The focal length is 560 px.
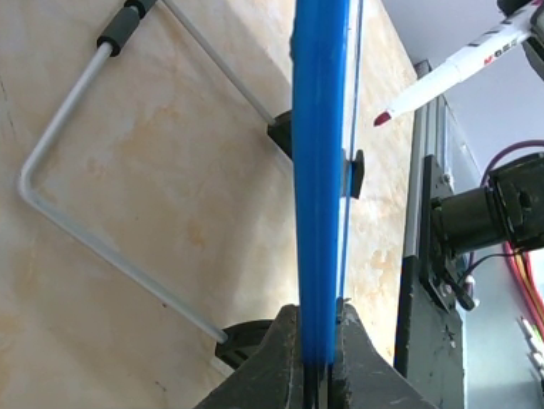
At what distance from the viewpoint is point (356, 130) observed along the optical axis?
48.3cm

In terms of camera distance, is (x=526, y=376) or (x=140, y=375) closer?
(x=140, y=375)

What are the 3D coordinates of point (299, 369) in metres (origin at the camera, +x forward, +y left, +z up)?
(0.097, -0.005, -0.029)

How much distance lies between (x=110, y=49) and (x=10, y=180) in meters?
0.081

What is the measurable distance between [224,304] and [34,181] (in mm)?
103

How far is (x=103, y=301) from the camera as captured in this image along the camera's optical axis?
20.8cm

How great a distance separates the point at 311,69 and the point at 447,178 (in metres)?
0.620

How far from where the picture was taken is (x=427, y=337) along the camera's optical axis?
1.538ft

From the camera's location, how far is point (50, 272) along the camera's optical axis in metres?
0.194

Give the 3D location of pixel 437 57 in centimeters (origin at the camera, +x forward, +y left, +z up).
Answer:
(78.3, -23.5, 20.6)

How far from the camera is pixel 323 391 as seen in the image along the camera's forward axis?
0.305ft

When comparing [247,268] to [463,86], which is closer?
[247,268]

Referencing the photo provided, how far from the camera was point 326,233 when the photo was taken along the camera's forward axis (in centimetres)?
7.9

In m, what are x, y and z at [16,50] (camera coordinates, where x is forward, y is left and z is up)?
(0.212, 0.092, 0.055)

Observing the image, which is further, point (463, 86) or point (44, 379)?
point (463, 86)

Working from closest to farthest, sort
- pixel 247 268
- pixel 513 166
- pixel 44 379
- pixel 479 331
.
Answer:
pixel 44 379 → pixel 247 268 → pixel 513 166 → pixel 479 331

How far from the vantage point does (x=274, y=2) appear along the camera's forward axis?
416 millimetres

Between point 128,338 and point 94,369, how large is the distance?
20 mm

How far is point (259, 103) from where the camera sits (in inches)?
13.79

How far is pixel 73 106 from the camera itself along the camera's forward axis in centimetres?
22.6

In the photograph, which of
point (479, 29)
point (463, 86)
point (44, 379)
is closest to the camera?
point (44, 379)

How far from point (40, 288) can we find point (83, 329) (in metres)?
0.021

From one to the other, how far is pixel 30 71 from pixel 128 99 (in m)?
0.047
